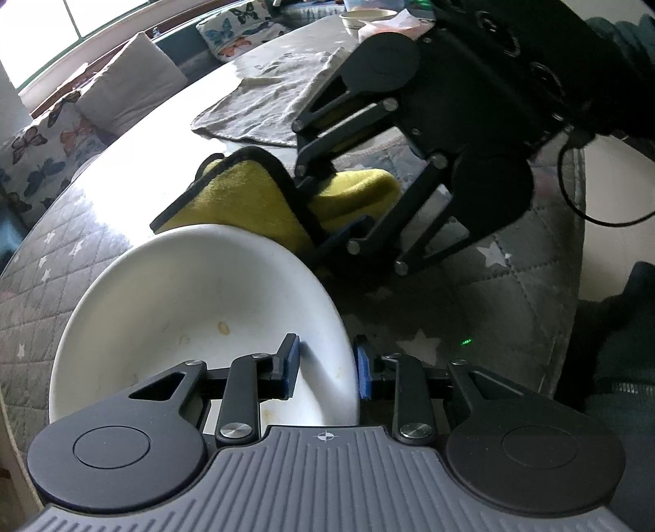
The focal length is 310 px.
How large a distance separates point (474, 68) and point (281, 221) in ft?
0.44

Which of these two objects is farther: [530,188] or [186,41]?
[186,41]

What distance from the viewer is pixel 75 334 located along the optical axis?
0.16m

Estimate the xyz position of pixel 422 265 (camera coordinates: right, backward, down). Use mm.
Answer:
(48, -147, -1)

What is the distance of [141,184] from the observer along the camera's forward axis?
326mm

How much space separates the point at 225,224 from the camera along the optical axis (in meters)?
0.19

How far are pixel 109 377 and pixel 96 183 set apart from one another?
0.35 metres

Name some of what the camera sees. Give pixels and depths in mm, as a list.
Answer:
- rumpled grey towel (278,98): 384 mm

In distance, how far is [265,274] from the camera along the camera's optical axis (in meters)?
0.17

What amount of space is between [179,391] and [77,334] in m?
0.17

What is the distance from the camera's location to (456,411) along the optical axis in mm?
76

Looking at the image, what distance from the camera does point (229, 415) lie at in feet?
0.22

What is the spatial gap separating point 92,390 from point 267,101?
0.41m

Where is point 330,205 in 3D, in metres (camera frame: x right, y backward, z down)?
(0.002, -0.175, -0.037)

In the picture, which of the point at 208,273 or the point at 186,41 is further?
the point at 186,41

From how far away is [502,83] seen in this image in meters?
0.11

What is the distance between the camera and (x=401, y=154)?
0.27 m
